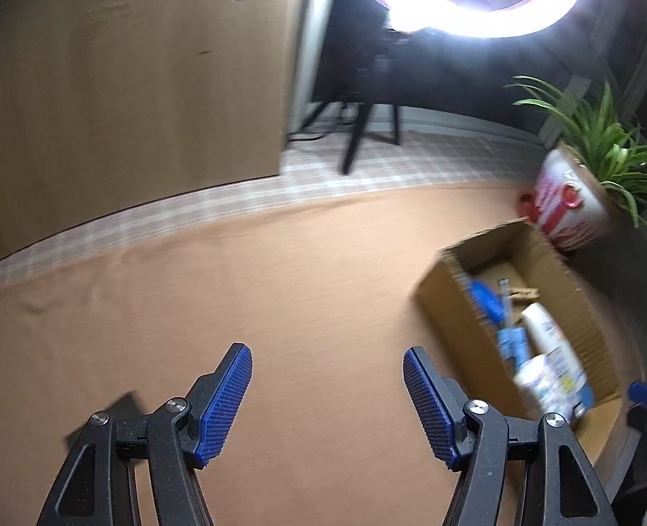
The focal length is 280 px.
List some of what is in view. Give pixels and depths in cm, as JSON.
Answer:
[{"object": "box", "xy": [571, 308], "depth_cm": 23.4}, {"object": "flat dark card", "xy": [118, 412], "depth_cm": 15.3}]

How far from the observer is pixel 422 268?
0.928 ft

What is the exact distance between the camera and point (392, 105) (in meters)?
0.363

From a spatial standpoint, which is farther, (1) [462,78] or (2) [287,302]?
(1) [462,78]

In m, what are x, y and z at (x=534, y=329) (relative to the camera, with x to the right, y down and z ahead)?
(0.223, 0.068, 0.235)

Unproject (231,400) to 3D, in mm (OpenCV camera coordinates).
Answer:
(-33, 49, 90)

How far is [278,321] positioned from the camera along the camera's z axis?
8.86 inches

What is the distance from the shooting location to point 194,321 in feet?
0.691

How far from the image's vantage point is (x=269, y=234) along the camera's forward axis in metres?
0.272

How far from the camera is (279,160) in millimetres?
315

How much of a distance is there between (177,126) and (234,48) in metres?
0.095

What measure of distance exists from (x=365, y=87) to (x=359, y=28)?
0.288ft

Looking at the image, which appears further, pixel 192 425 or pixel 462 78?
pixel 462 78

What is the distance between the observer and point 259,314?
225mm

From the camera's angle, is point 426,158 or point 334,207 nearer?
point 334,207

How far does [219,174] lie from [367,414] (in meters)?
0.281

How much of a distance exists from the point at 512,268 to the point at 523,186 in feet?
0.921

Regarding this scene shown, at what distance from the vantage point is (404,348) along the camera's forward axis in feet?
0.752
